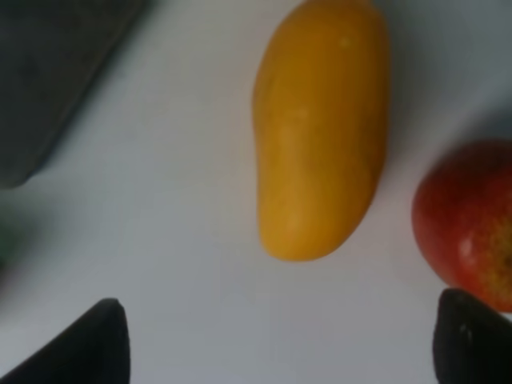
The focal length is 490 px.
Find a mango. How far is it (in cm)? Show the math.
Location: (322, 128)
Edges: (254, 130), (387, 130)
Span in the image = 387 - 254 = 133 px
Physical span ≈ 6.3 cm
Depth = focal length * physical span / span in the image = 490 * 6.3 / 133 = 23.2 cm
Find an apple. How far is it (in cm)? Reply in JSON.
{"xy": [469, 225], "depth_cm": 22.9}
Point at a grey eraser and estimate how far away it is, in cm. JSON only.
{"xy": [47, 71], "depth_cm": 22.2}
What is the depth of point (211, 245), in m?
0.265
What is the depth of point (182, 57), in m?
0.243
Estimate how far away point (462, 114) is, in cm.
27.3
